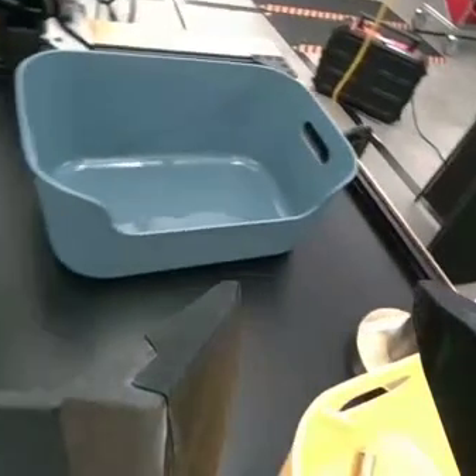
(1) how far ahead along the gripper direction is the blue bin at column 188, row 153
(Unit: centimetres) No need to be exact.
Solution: 42 centimetres.
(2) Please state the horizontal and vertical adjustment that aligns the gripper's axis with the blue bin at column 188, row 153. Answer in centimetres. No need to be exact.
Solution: 12 centimetres left, 5 centimetres down.
